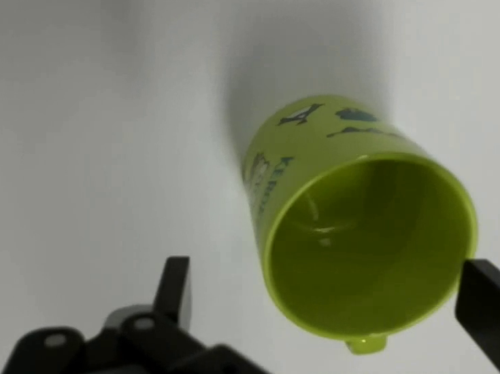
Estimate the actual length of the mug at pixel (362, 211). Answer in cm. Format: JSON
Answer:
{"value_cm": 11.7}
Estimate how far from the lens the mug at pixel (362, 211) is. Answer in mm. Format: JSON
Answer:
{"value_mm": 277}
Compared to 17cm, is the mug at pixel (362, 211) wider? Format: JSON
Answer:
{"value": false}
